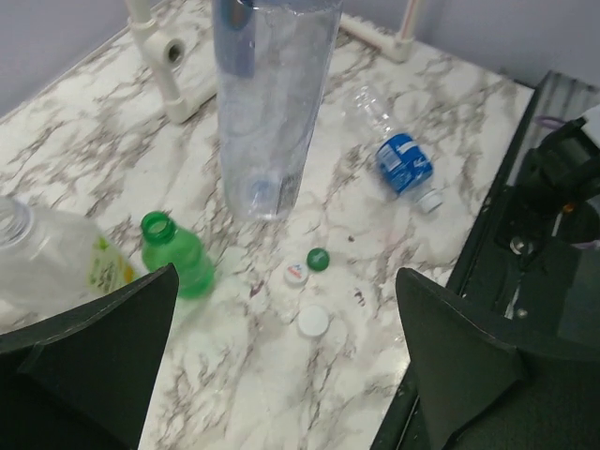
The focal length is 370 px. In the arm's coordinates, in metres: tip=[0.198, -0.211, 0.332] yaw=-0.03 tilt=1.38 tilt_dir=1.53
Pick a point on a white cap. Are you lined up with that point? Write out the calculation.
White cap: pixel (313, 318)
Spot straight below the gripper: (287, 377)
Offset right in the image ≈ 0.031 m
Offset up in the image ≈ 0.068 m
Image right, in the arm's axes = (cos(yaw), sin(yaw)) = (cos(-0.03), sin(-0.03)) = (1.000, -0.030)
Image up, in the arm's axes = (-sin(yaw), cos(yaw)) = (0.030, 1.000)
Move = offset right × image right + offset up × image up = 0.031 × (1.000, -0.030) + 0.068 × (0.030, 1.000) = (0.033, 0.067) m
Goal = tip + move = (0.198, -0.211) + (0.033, 0.067) = (0.231, -0.144) m
Length of the move = √(0.033² + 0.067²) = 0.075 m
Lined up (within 0.02 m)? 0.075 ≥ 0.02, so no
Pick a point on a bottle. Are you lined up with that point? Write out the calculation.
Bottle: pixel (274, 44)
Spot straight below the gripper: (287, 377)
Offset right in the image ≈ -0.007 m
Offset up in the image ≈ 0.088 m
Image right, in the arm's axes = (cos(yaw), sin(yaw)) = (cos(-0.03), sin(-0.03)) = (1.000, -0.030)
Image up, in the arm's axes = (-sin(yaw), cos(yaw)) = (0.030, 1.000)
Move = offset right × image right + offset up × image up = -0.007 × (1.000, -0.030) + 0.088 × (0.030, 1.000) = (-0.004, 0.088) m
Goal = tip + move = (0.198, -0.211) + (-0.004, 0.088) = (0.194, -0.123) m
Length of the move = √((-0.004)² + 0.088²) = 0.088 m
Lined up (within 0.02 m)? 0.088 ≥ 0.02, so no
